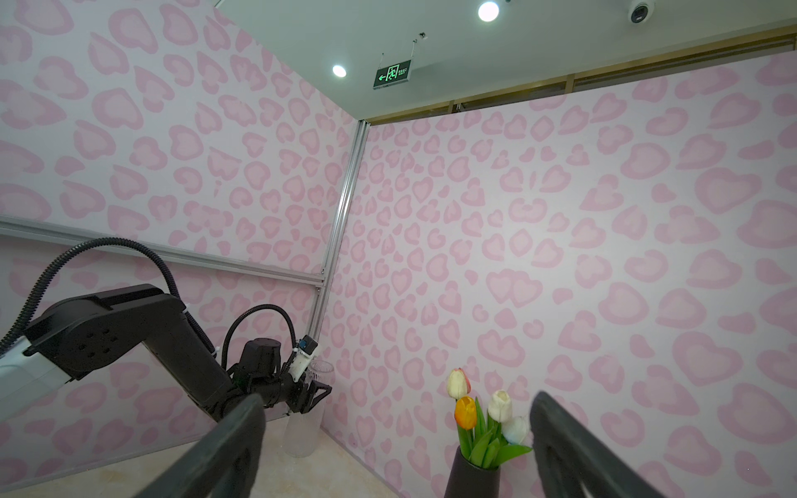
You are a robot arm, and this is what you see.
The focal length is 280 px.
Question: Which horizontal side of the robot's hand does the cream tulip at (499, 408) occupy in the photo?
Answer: Right

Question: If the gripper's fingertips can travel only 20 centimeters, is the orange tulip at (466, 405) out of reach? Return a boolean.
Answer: True

